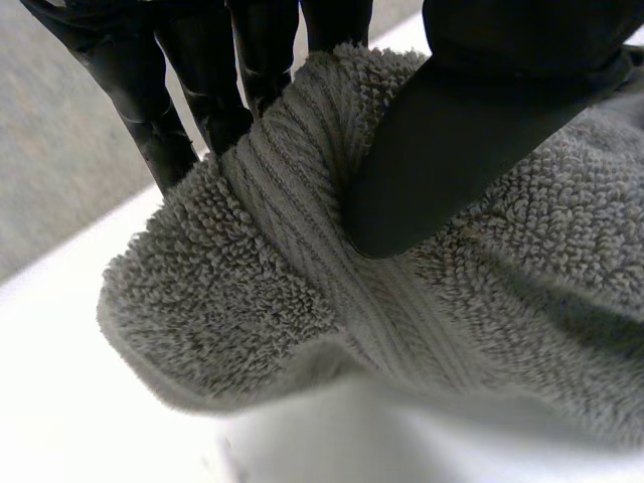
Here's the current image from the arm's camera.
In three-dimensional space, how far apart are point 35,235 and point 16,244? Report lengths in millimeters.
About 29 mm.
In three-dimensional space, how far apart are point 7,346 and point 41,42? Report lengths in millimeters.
About 418 mm.
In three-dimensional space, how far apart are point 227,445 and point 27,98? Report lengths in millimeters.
About 571 mm.
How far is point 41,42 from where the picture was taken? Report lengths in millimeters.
About 554 mm.
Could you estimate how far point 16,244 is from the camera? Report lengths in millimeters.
About 623 mm.
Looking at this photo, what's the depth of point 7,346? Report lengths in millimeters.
About 483 mm.
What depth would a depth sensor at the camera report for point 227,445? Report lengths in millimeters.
About 318 mm.
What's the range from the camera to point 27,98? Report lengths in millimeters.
About 567 mm.
